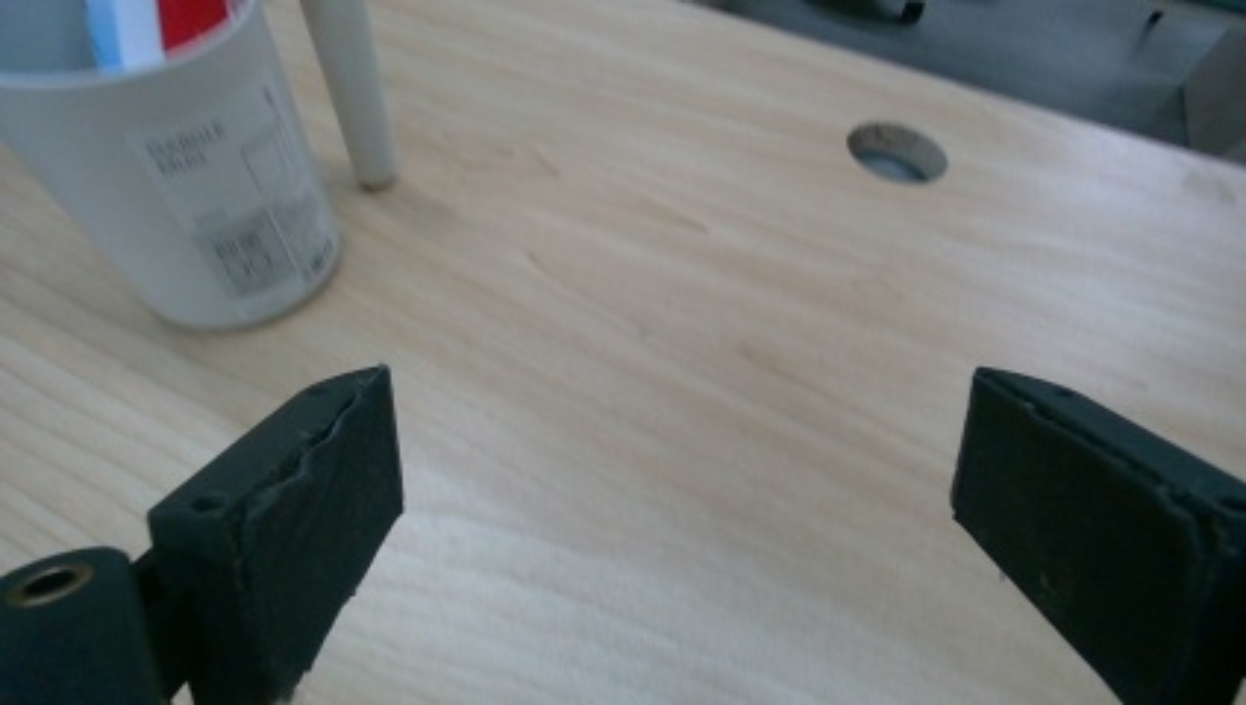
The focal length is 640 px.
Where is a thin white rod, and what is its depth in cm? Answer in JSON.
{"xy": [354, 89], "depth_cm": 23.4}
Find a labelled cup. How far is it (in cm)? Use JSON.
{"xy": [192, 177], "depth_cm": 17.2}
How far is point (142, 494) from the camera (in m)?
0.185
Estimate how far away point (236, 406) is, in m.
0.204
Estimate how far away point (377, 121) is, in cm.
25.0
